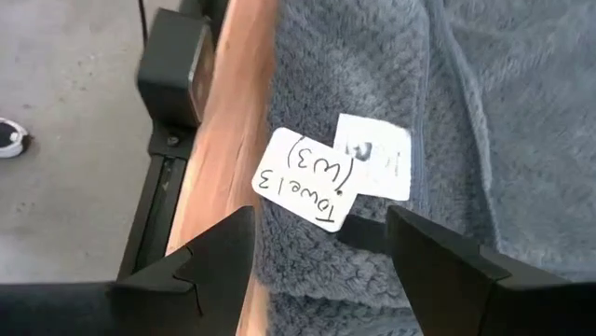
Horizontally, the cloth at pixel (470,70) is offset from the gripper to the right.
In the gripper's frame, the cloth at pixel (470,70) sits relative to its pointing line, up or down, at 4.6cm up.
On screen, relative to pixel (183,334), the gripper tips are higher.
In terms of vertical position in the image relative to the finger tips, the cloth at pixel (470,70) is further up.
